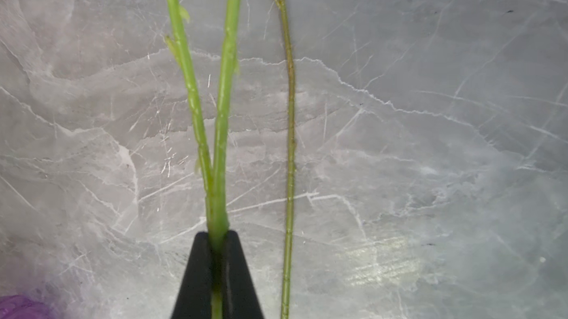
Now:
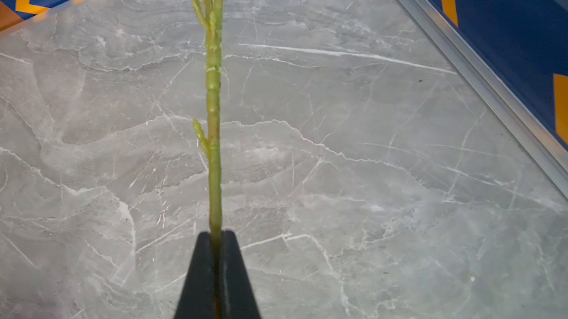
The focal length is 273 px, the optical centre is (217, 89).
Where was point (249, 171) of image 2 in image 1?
[271, 118]
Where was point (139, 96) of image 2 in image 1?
[139, 24]
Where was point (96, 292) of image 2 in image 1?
[98, 238]
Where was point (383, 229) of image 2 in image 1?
[434, 196]
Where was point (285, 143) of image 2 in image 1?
[318, 87]
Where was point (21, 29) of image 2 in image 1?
out of view
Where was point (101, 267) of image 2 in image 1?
[101, 214]
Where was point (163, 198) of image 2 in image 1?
[168, 145]
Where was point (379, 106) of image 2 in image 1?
[447, 44]
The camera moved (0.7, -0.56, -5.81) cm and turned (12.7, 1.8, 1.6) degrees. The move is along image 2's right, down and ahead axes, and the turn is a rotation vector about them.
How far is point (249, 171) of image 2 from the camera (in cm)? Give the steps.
Same point in image 1: (271, 118)
Lens distortion: small
With the camera's turn undone = (271, 118) rotated by (-12.7, -1.8, -1.6) degrees = (266, 180)
Disparity in x = 266 - 249 = 17 px
Pixels from centre = 266 - 217 = 49 px
Depth = (focal length · move right - pixels from centre · move ahead) / disparity = (273 · 0.7 - 49 · (-5.81)) / 17 = (191.1 - (-284.69)) / 17 = 475.79 / 17 = 28.0 cm
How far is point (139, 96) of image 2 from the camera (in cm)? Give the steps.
Same point in image 1: (139, 24)
Lens distortion: small
With the camera's turn undone = (139, 24) rotated by (-12.7, -1.8, -1.6) degrees = (131, 88)
Disparity in x = 131 - 139 = -8 px, too small to triangulate
Estimated depth ≈ 35.4 cm
